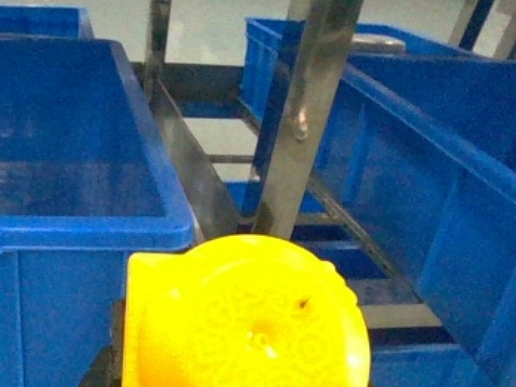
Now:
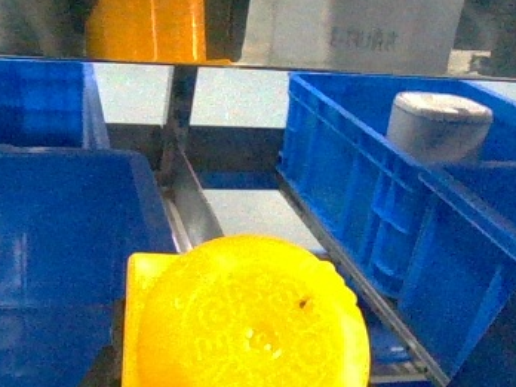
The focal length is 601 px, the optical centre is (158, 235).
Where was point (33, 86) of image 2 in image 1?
[38, 28]
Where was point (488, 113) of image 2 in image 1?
[403, 46]
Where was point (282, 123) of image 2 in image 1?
[241, 62]
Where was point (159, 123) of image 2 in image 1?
[141, 61]
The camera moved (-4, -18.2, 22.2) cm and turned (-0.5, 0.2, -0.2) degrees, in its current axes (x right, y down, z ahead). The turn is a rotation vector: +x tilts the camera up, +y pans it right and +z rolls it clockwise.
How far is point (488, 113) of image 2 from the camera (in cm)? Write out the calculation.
Match in image 1: (403, 46)
Lens distortion: small
Corrected for the turn = (403, 46) rotated by (0.5, -0.2, 0.2) degrees = (402, 41)
Parallax in x = 402 - 488 = -86 px
Pixels from centre = 402 - 158 = 244 px
Depth = (focal length * move right - pixels from centre * move ahead) / parallax = (601 * (-4) - 244 * 22.2) / (-86) = (-2404 - 5416.8) / (-86) = -7820.8 / (-86) = 90.9 cm
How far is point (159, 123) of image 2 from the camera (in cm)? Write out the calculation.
Match in image 1: (141, 61)
Lens distortion: small
Corrected for the turn = (141, 61) rotated by (0.5, -0.2, 0.2) degrees = (139, 55)
Parallax in y = 55 - 123 = -68 px
Pixels from centre = 55 - 235 = -180 px
Depth = (focal length * move down - pixels from centre * move ahead) / parallax = (601 * (-18.2) - (-180) * 22.2) / (-68) = (-10938.2 - (-3996)) / (-68) = -6942.2 / (-68) = 102.1 cm
